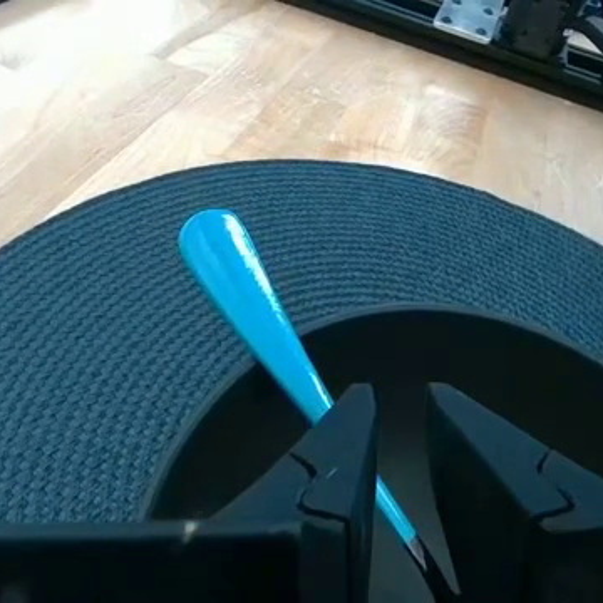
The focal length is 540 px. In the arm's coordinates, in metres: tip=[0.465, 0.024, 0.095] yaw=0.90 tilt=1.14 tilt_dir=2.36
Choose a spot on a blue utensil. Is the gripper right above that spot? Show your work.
Blue utensil: pixel (253, 314)
Spot straight below the gripper: (315, 560)
Error right in the picture ≈ -0.031 m
Error up in the picture ≈ 0.025 m
Picture right, in the arm's axes = (cos(yaw), sin(yaw)) = (cos(0.90), sin(0.90)) = (0.622, 0.783)
Picture up, in the arm's axes = (-sin(yaw), cos(yaw)) = (-0.783, 0.622)
Move = error right × picture right + error up × picture up = -0.031 × (0.622, 0.783) + 0.025 × (-0.783, 0.622) = (-0.039, -0.009) m
New position = tip + move = (0.465, 0.024) + (-0.039, -0.009) = (0.426, 0.015) m
Length of the move = √((-0.039)² + (-0.009)²) = 0.040 m
Lined up (within 0.02 m)? 0.040 ≥ 0.02, so no
